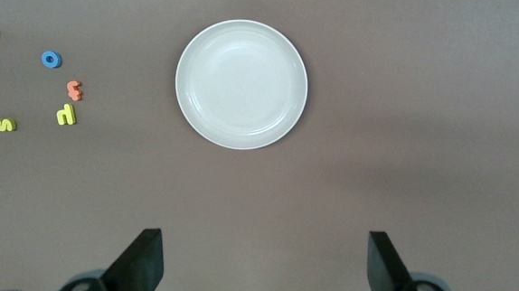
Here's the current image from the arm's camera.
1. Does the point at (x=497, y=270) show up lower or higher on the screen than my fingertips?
lower
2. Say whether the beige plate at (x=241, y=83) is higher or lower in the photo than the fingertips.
higher
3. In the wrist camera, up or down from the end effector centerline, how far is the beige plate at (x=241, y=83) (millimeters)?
up: 59 mm
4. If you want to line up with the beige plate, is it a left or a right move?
left
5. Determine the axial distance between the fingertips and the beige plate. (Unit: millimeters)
393 mm
